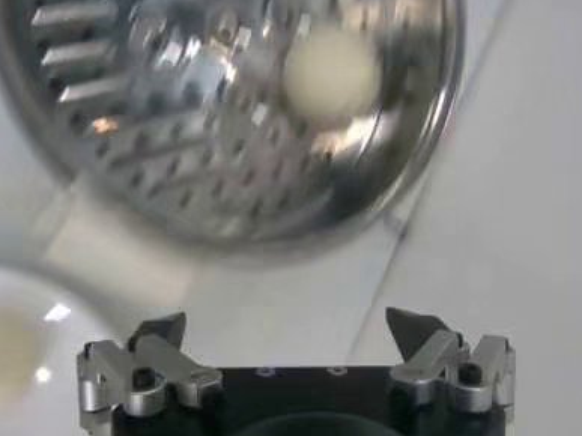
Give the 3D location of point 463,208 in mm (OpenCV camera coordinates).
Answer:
(203, -12, 593)

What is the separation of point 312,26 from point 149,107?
13.4 centimetres

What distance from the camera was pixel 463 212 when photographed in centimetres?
59.1

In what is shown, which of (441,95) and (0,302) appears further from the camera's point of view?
(0,302)

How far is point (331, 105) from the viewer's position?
0.347 metres

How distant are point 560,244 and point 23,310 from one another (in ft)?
1.628

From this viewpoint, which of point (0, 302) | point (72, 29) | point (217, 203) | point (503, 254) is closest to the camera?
point (72, 29)

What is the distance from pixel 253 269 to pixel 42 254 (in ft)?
0.673

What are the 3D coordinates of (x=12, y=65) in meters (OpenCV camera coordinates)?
(-0.156, -0.085, 0.267)

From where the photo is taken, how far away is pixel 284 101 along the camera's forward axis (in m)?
0.359

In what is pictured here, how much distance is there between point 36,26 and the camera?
0.276 metres

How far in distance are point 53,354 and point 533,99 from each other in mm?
580

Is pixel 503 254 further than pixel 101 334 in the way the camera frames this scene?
Yes

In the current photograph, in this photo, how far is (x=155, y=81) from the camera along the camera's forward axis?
31.6cm

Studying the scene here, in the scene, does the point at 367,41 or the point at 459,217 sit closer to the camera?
the point at 367,41

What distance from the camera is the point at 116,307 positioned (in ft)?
1.497

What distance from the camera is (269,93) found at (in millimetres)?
354

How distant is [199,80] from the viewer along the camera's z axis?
33.0 cm

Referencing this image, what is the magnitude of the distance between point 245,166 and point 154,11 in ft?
0.388

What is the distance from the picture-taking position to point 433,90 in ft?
1.160

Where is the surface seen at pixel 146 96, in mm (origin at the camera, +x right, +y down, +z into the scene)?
(-94, -78, 314)

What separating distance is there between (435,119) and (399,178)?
0.050 meters

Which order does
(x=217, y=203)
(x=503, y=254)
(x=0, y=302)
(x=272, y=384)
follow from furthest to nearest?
1. (x=503, y=254)
2. (x=0, y=302)
3. (x=217, y=203)
4. (x=272, y=384)
